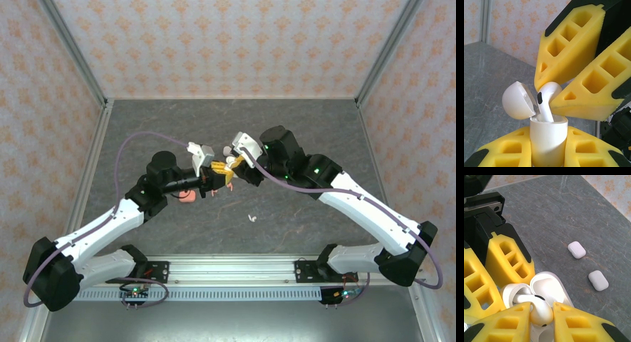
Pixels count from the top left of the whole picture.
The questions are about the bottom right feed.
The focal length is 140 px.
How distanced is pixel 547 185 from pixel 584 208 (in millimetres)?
207

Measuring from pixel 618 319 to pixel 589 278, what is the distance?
13.3 centimetres

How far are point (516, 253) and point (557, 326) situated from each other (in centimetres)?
6.8

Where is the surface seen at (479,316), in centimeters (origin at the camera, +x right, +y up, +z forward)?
(-4.2, -3.6, 8.2)

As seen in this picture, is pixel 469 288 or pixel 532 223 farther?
pixel 532 223

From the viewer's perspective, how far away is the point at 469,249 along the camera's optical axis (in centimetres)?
9.0

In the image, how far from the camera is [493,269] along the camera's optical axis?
117 mm

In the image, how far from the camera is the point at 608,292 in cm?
41.2

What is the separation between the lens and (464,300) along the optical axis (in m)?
0.079

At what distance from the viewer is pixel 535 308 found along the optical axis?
8.5 cm

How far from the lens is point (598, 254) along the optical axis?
47.1 centimetres

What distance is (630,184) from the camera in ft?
1.762

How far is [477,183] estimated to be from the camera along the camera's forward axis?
0.243 feet

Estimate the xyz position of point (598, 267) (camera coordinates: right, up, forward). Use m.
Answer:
(0.165, -0.029, 0.448)

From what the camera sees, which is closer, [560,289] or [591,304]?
[560,289]

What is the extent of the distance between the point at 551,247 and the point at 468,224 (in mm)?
369

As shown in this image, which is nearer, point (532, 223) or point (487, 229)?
point (487, 229)
